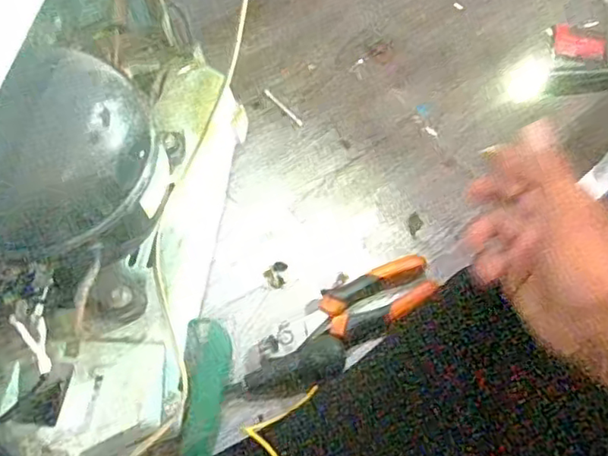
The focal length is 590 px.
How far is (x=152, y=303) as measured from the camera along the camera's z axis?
1.791ft

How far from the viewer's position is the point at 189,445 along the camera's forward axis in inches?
21.66

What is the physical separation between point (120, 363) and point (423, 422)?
0.263 m

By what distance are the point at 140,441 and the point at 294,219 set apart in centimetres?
26.7

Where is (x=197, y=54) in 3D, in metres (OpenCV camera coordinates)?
(-0.124, -0.204, 0.678)

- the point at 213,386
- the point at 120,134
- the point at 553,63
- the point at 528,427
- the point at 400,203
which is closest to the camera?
the point at 120,134

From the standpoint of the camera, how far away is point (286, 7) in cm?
82.1

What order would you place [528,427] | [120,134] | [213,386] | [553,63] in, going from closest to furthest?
[120,134] < [528,427] < [213,386] < [553,63]

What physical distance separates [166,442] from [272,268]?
19.1cm

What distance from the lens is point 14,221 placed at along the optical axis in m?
0.409

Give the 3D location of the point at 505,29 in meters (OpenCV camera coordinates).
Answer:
(0.277, -0.273, 0.781)

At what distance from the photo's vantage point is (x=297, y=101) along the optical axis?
2.408 ft

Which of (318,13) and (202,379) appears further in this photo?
(318,13)

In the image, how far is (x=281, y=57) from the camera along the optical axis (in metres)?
0.766

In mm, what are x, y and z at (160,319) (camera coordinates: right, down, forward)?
(-127, 78, 545)

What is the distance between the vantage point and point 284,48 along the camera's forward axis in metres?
0.773

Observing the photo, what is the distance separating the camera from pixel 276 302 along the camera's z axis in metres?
0.621

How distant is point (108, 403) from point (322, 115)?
39.6cm

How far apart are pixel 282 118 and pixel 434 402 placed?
369 millimetres

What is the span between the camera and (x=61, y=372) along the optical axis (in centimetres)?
51.4

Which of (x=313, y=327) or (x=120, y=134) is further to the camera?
(x=313, y=327)

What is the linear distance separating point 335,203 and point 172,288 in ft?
0.671

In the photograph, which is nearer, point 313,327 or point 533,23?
point 313,327
